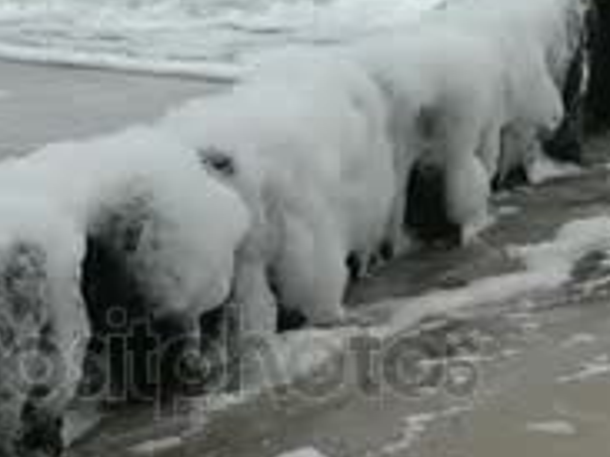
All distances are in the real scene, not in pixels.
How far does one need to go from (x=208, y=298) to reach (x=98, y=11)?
5620 millimetres

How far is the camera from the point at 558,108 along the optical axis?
5293 mm

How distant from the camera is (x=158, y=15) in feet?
29.2

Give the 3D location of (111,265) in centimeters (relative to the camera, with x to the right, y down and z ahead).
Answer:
(-31, 6, 341)

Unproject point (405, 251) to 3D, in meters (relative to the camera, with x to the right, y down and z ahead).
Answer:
(0.21, 0.05, 4.59)

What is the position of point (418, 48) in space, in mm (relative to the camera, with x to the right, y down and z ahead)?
(246, -392, 4632)

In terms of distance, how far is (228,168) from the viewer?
368 centimetres

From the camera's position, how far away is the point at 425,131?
4.60 m

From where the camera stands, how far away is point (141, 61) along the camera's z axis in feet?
24.8

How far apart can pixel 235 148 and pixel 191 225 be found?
29 centimetres

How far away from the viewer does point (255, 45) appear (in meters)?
8.08

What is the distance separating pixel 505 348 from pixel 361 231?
0.58 m

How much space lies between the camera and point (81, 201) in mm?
3345

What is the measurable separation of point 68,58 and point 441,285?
353 centimetres

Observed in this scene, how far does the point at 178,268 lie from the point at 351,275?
95cm

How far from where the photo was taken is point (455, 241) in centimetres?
467

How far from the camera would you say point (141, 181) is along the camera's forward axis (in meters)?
3.43
